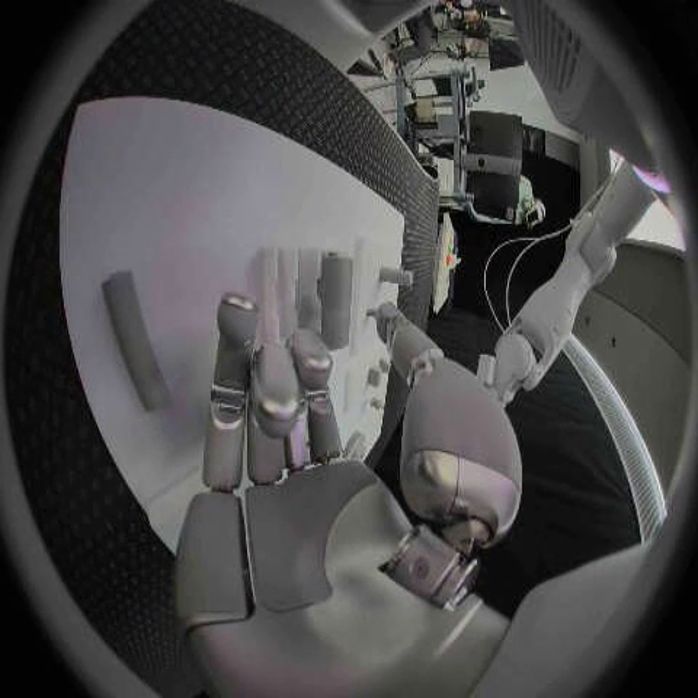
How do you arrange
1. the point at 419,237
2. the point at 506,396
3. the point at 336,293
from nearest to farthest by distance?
1. the point at 336,293
2. the point at 506,396
3. the point at 419,237

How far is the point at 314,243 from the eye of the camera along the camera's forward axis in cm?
14.9

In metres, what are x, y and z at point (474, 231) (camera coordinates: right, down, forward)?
(1.643, -1.171, 1.953)

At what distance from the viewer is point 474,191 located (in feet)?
2.789

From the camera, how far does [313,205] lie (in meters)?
0.138

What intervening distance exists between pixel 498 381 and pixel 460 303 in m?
2.380

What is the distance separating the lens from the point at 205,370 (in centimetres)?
9.6

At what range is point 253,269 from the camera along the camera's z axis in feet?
0.363

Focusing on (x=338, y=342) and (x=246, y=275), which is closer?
(x=246, y=275)

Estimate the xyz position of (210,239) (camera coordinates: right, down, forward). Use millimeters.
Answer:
(-73, -47, 84)

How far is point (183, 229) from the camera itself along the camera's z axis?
7.0 cm

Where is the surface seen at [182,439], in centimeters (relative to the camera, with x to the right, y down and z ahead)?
(-9.8, 4.5, 8.7)

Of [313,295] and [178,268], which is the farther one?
[313,295]

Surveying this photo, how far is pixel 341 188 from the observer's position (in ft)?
0.525

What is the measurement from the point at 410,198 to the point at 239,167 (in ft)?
1.122

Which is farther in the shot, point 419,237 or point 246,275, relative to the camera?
point 419,237

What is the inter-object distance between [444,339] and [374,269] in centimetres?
175.7

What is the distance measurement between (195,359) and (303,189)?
120 millimetres

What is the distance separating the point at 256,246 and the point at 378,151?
0.686 ft

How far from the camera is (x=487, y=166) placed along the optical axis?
708 mm

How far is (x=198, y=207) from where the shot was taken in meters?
0.073

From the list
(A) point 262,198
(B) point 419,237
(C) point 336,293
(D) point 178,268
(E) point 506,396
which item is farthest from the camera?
(B) point 419,237
